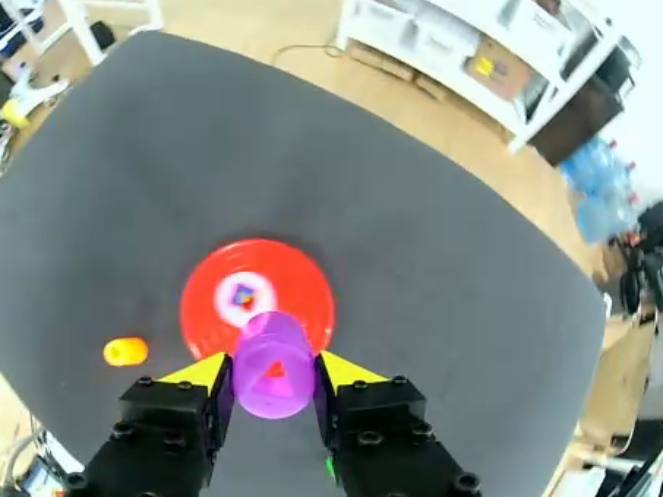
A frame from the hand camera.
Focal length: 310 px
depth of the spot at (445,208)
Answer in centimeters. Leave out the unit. 42.6
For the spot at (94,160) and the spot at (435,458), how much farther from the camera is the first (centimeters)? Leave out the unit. 29.2
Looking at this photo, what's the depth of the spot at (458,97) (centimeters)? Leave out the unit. 146.6
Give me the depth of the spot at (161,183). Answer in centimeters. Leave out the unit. 36.4
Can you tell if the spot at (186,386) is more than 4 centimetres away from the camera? Yes
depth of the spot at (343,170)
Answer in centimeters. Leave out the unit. 41.3
